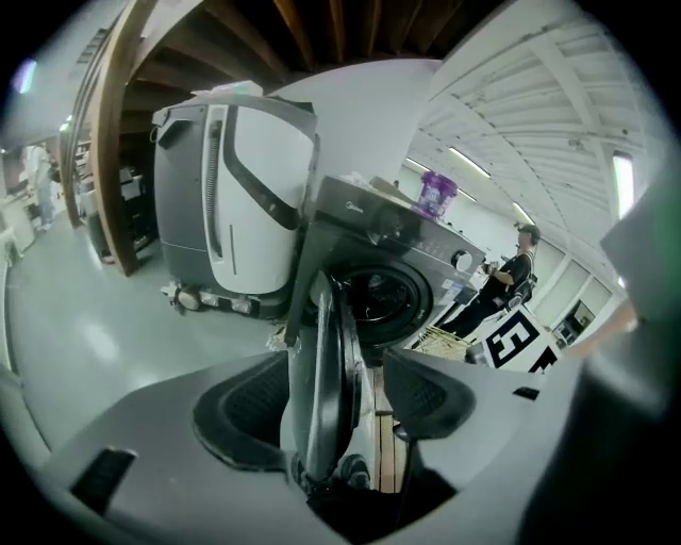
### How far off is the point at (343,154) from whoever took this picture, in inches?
About 53.7 inches from the camera.

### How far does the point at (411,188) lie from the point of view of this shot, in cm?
428.2 centimetres.

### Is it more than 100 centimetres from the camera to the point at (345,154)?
yes

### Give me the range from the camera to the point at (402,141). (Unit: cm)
Approximately 130.0 centimetres.

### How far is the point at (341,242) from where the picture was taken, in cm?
That's 45.2 centimetres.

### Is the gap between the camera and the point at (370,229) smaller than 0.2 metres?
no

